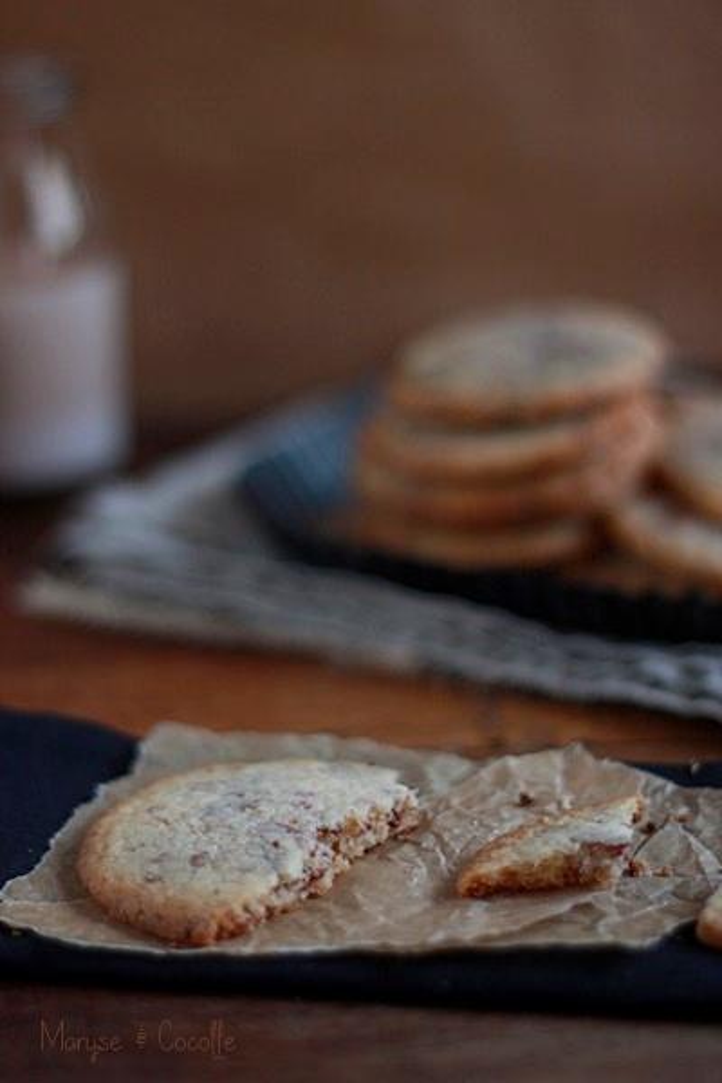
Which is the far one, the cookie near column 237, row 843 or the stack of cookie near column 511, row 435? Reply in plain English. Between the cookie near column 237, row 843 and the stack of cookie near column 511, row 435, the object deeper in the scene is the stack of cookie.
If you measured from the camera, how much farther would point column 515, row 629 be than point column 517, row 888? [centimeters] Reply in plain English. The camera's distance to point column 515, row 629 is greater than its distance to point column 517, row 888 by 15.6 cm.
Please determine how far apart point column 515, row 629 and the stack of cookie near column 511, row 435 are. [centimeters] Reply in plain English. A string stretched from point column 515, row 629 to the stack of cookie near column 511, row 435 would measure 6.5 cm.
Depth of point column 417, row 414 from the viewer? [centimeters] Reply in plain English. The range from the camera to point column 417, row 414 is 79.2 cm.
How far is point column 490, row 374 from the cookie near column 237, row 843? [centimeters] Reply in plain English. Point column 490, row 374 and the cookie near column 237, row 843 are 24.1 cm apart.
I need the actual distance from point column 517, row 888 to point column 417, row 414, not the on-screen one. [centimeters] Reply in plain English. As the crow flies, point column 517, row 888 to point column 417, row 414 is 25.5 cm.
